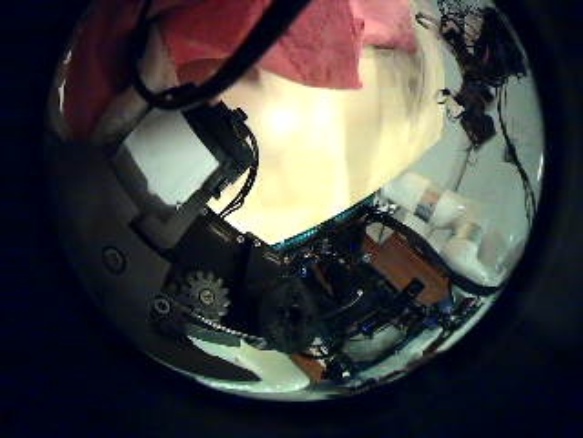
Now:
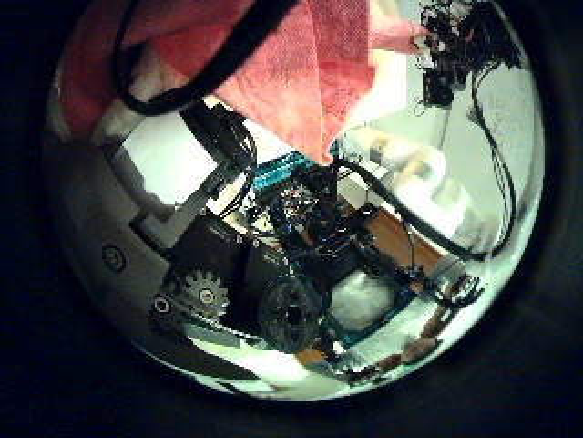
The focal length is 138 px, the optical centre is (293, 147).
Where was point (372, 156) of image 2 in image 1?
[419, 211]
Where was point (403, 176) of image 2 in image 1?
[455, 241]
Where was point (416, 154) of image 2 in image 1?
[465, 212]
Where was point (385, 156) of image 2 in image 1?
[435, 214]
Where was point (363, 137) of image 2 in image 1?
[410, 188]
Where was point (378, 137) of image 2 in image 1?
[427, 189]
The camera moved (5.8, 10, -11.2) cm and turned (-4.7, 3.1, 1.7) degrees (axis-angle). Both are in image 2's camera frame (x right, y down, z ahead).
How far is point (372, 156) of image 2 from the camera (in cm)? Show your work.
Same point in image 1: (419, 211)
Lens distortion: too large to triangulate
Depth ≈ 37.2 cm
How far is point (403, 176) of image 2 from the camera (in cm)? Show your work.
Same point in image 1: (455, 241)
Lens distortion: too large to triangulate
Depth ≈ 25.6 cm
